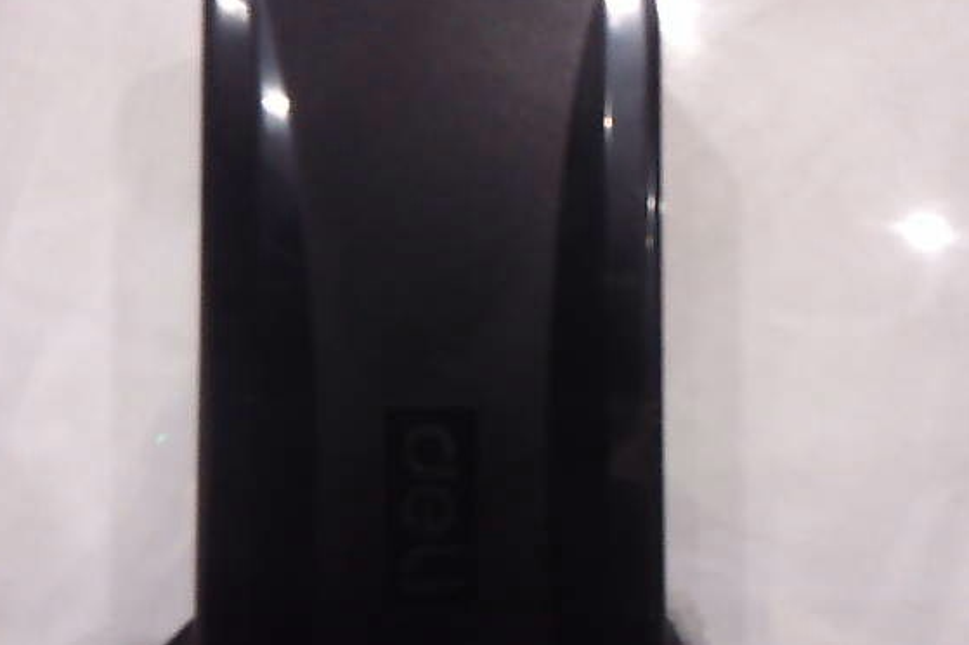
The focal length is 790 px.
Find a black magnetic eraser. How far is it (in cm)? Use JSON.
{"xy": [429, 254], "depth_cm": 8.1}
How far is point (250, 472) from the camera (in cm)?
8.0
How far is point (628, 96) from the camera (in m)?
0.082
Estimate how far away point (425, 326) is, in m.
0.081
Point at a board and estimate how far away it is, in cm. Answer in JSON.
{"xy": [435, 288], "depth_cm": 8.1}
